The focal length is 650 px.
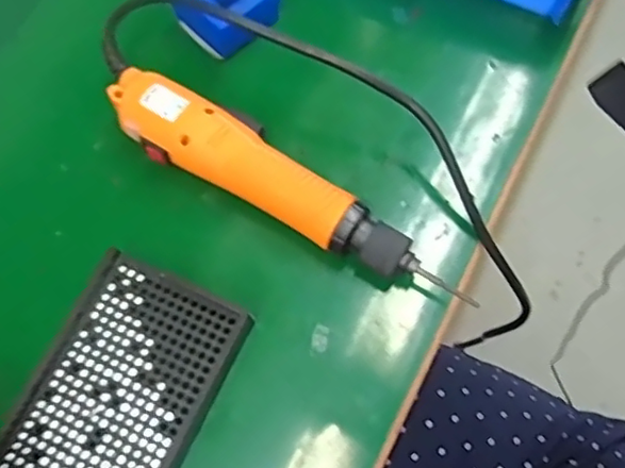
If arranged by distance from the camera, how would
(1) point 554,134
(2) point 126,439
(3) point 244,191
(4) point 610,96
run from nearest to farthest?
(2) point 126,439 < (3) point 244,191 < (4) point 610,96 < (1) point 554,134

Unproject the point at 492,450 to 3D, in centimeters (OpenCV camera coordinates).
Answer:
(13.2, 15.9, 46.8)

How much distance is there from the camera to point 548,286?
1.15 metres

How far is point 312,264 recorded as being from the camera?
398 mm

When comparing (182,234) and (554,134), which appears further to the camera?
(554,134)

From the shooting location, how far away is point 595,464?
0.47m

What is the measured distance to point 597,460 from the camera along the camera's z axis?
46.9 centimetres

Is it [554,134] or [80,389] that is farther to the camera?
[554,134]

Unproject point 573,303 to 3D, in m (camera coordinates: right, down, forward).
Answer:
(0.467, 0.125, 1.143)

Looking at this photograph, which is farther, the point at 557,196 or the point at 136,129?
the point at 557,196

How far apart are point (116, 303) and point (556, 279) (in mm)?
953

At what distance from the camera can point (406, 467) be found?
0.47 metres

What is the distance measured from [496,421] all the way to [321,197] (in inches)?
9.20

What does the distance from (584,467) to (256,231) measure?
11.71 inches

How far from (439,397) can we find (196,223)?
222mm

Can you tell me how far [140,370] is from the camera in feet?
1.17

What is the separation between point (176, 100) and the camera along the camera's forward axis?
0.38m

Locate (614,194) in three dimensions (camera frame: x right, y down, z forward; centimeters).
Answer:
(51.4, -6.8, 108.3)

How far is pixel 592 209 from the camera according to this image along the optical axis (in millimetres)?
1127

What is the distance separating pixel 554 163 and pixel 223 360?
2.945 ft

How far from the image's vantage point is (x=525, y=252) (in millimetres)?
1153

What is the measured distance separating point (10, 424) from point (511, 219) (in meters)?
0.95

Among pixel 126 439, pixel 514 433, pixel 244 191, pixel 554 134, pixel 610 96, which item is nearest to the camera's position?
pixel 126 439
